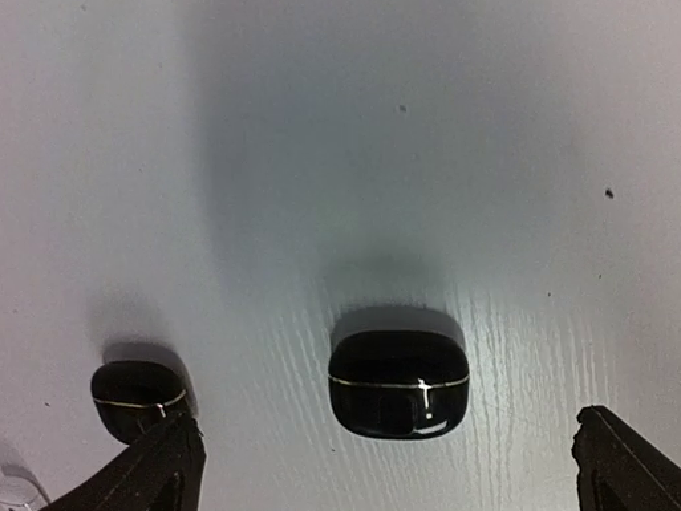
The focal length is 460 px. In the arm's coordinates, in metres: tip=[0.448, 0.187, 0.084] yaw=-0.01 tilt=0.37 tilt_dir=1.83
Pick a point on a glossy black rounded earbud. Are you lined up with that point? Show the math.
Glossy black rounded earbud: pixel (137, 393)
Going straight down, the gripper lands at: (409, 332)
Offset right in the image ≈ -0.120 m
Offset up in the image ≈ -0.035 m
Image right, in the arm's axes = (cos(yaw), sin(yaw)) = (cos(-0.01), sin(-0.01)) = (1.000, -0.010)
Image up, in the arm's axes = (-sin(yaw), cos(yaw)) = (0.010, 1.000)
Move = offset right × image right + offset up × image up = -0.120 × (1.000, -0.010) + (-0.035) × (0.010, 1.000) = (-0.120, -0.034) m
New position = tip + move = (0.448, 0.187) + (-0.120, -0.034) = (0.328, 0.153) m
Length of the move = √((-0.120)² + (-0.034)²) = 0.125 m
Lined up (within 0.02 m)? 0.125 ≥ 0.02, so no
